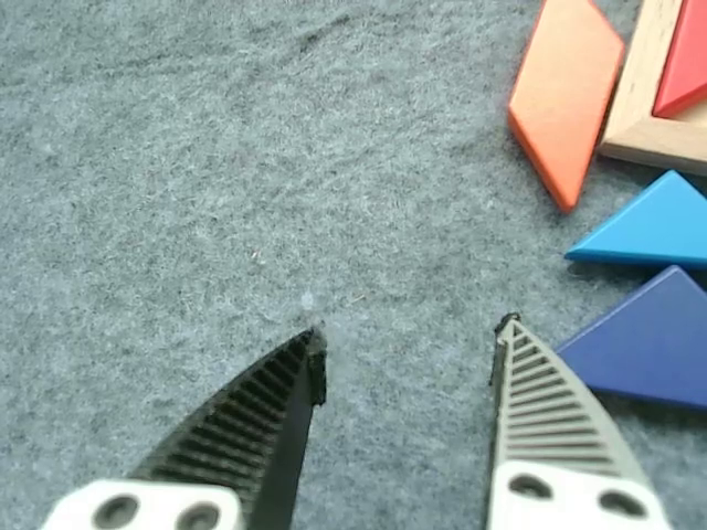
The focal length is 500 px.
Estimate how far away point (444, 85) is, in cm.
16.0
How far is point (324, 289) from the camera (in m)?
0.16
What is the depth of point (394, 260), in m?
0.15
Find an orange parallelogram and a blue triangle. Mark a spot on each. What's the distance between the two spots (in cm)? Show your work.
Orange parallelogram: at (566, 80), depth ≈ 14.0 cm
Blue triangle: at (644, 352), depth ≈ 12.2 cm
Gap in the image plane ≈ 7.4 cm
Depth gap = 14.0 - 12.2 = 1.8 cm
Total distance = √(gap in the image plane² + depth gap²) = √(7.4² + 1.8²) = 7.6 cm
